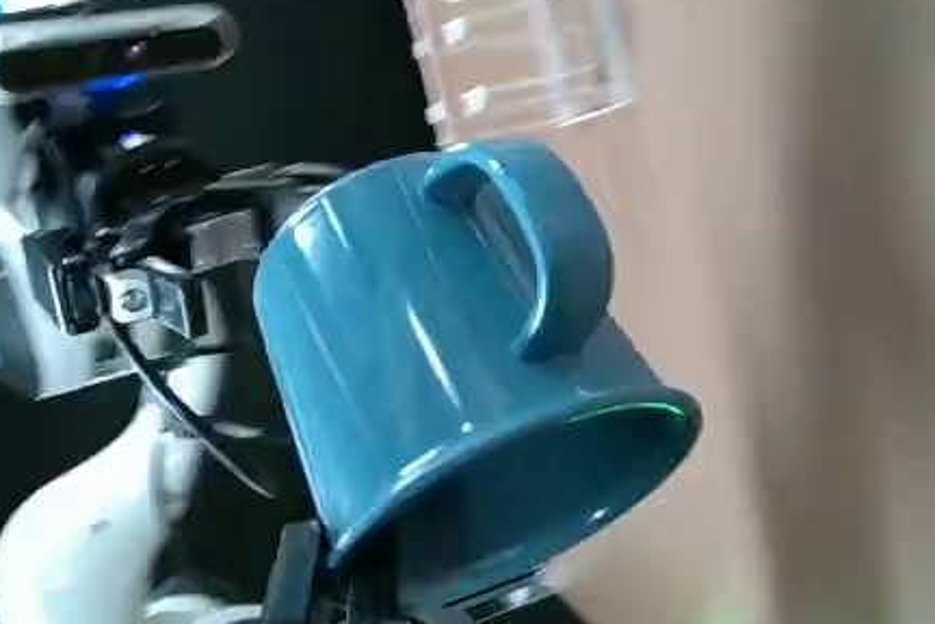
Q: Find the true width of the light blue cup at pixel (479, 417).
a. 6 centimeters
b. 22 centimeters
c. 10 centimeters
d. 15 centimeters
A: a. 6 centimeters
Q: Camera-to-light blue cup at pixel (479, 417) range?
a. 13 centimeters
b. 7 centimeters
A: a. 13 centimeters
